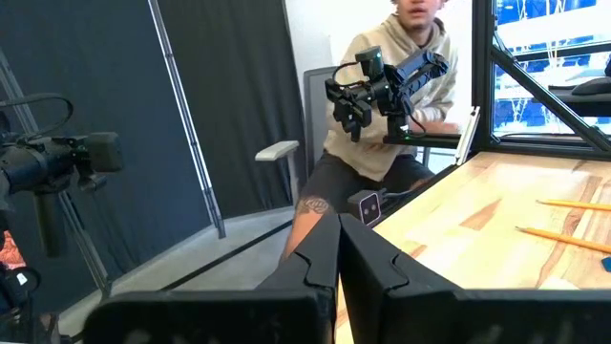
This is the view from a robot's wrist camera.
Input: Tell me how much farther the gripper must advance to line up with the pencil at <557, 237>. In cm, please. Return JSON.
Output: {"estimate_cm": 23.7}
Input: The gripper needs to line up with the pencil at <557, 237>; what side-to-side move does that take? In cm, please. Return JSON. Positive means left.
Output: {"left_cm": -29.7}
Input: Given the wrist camera frame, should the end effector be moved up or down to point directly at the pencil at <557, 237>? Return JSON.
Output: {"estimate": "down"}
